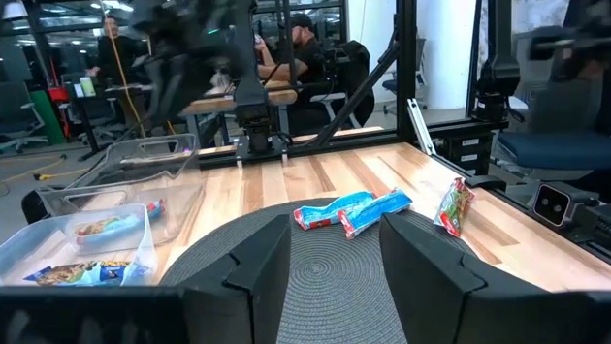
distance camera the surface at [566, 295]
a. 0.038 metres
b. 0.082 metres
a
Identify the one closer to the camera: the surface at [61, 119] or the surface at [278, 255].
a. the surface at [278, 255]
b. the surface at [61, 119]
a
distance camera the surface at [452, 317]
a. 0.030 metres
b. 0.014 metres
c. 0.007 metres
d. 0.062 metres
d
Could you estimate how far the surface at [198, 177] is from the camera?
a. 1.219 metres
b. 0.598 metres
b
